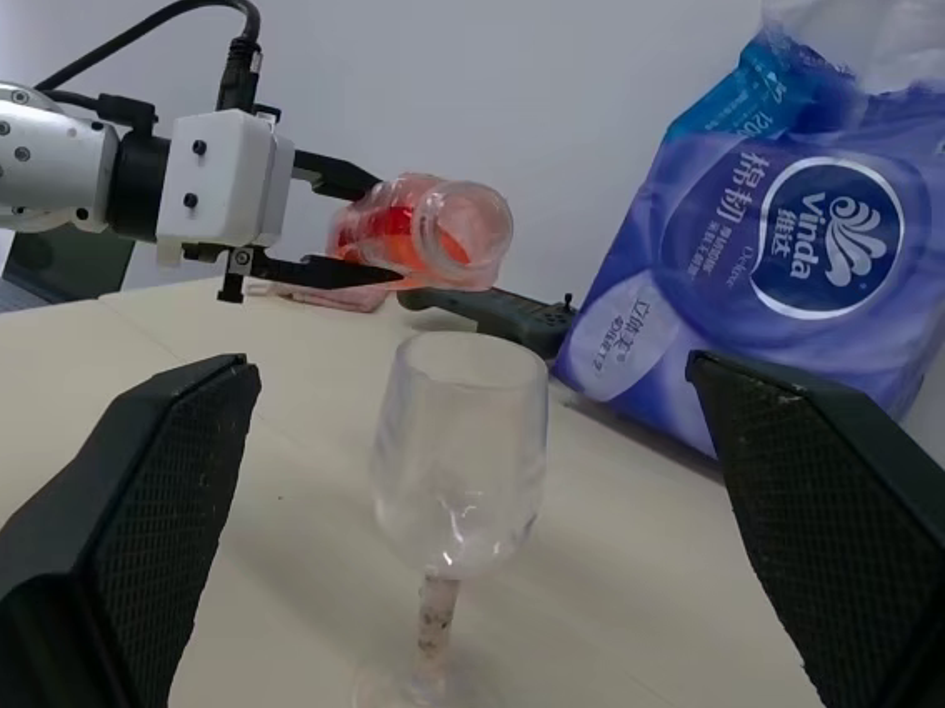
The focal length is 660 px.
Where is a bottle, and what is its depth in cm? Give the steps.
Position in the image: (439, 230)
Edges: (420, 175), (420, 285)
Span in pixels = 285 - 175 = 110 px
Real span ~ 4.9 cm
Depth = focal length * real span / span in pixels = 660 * 4.9 / 110 = 29.4 cm
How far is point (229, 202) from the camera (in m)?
0.237
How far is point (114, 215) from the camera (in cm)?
29.2
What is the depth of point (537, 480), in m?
0.261
